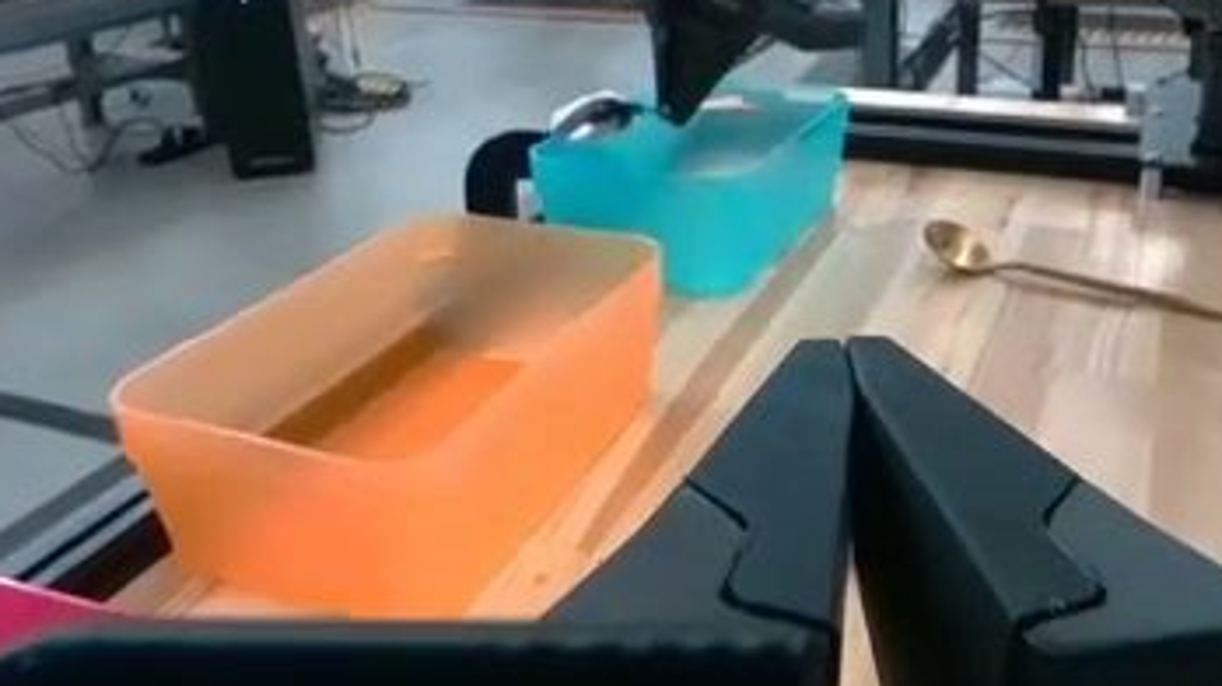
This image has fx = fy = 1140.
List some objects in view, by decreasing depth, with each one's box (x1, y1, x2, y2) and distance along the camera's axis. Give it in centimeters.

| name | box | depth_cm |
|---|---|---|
| teal plastic bin | [532, 91, 847, 298] | 56.5 |
| orange plastic bin | [112, 217, 662, 620] | 46.2 |

